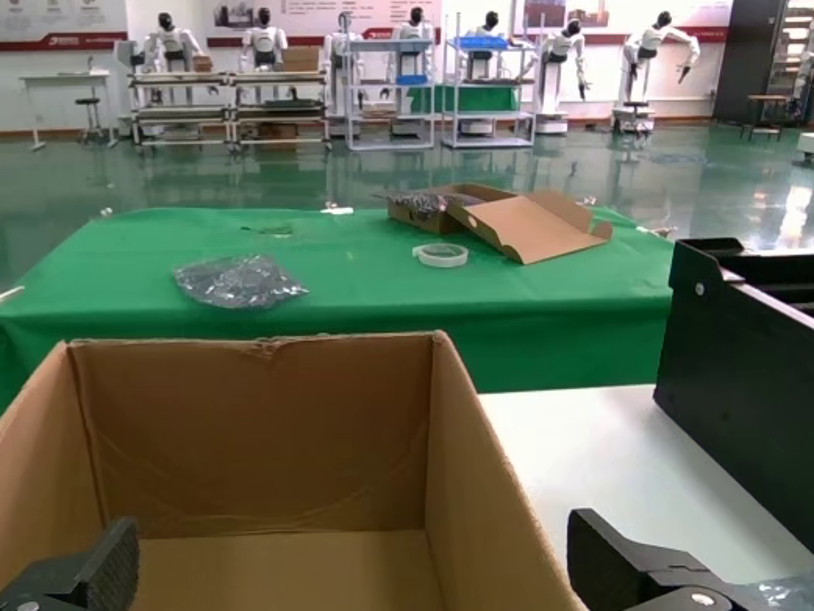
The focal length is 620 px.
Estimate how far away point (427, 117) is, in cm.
666.0
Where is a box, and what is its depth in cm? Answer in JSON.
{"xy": [260, 435], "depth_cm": 40.9}
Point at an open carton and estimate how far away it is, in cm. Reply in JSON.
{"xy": [524, 222], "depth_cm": 117.6}
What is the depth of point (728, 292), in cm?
47.9
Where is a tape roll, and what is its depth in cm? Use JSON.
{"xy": [441, 255], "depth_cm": 109.3}
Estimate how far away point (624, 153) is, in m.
6.113
